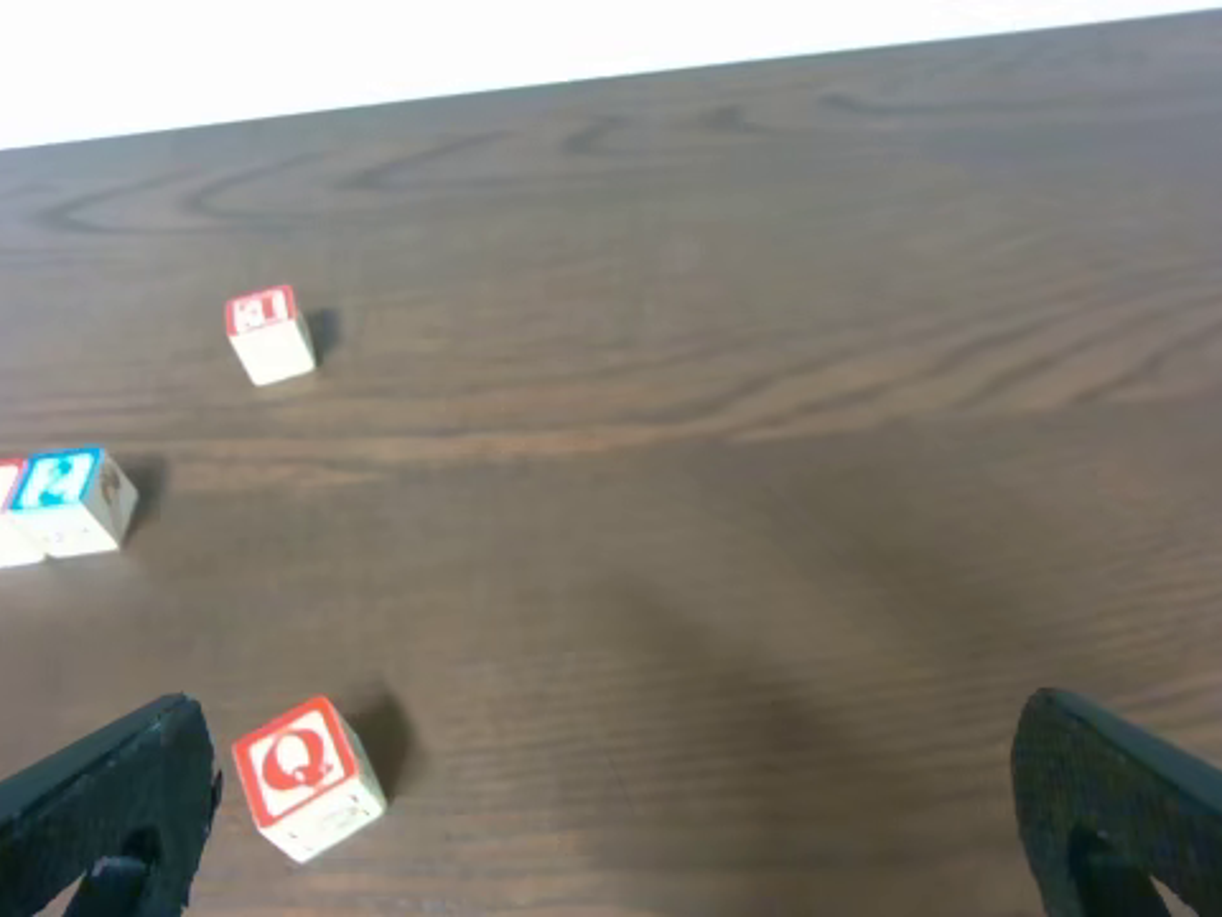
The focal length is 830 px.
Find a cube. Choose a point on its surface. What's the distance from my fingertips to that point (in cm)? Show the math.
Where the fingertips would meet: pixel (598, 758), depth ≈ 9.5 cm
Cube: pixel (306, 773), depth ≈ 23.4 cm
Forward = object depth − fingertip depth = 23.4 − 9.5 = 13.9 cm
Right of the fingertips ≈ -8.3 cm
Down from the fingertips ≈ 5.6 cm
Total distance = √(forward² + right² + down²) = √(13.9² + (-8.3)² + 5.6²) = 17.1 cm
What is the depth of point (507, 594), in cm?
30.2
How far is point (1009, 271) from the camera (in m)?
0.395
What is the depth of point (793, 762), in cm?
25.3
